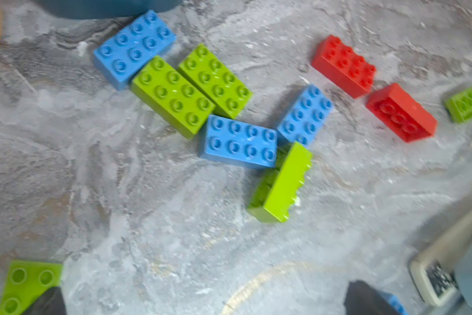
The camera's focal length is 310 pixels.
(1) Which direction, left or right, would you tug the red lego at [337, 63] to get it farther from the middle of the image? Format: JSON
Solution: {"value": "right"}
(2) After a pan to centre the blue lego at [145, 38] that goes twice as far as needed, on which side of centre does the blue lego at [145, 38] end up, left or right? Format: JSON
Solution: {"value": "right"}
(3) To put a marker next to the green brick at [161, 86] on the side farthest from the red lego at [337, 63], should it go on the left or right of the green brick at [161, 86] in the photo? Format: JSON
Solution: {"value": "left"}
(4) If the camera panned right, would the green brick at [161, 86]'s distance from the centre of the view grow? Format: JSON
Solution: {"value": "yes"}
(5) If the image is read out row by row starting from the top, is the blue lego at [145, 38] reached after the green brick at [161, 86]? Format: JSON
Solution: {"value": "no"}
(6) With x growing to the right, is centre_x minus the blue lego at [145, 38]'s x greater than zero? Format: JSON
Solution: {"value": "yes"}
